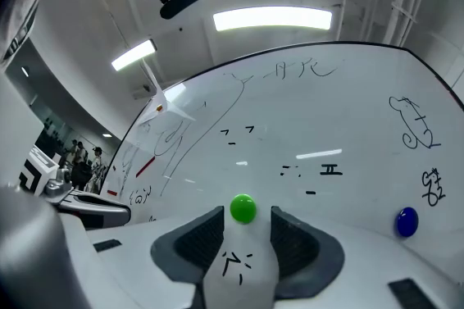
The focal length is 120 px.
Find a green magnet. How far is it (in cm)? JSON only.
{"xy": [243, 207], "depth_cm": 12.5}
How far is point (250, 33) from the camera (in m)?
1.549
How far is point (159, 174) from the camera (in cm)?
21.0
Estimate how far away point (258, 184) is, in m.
0.141
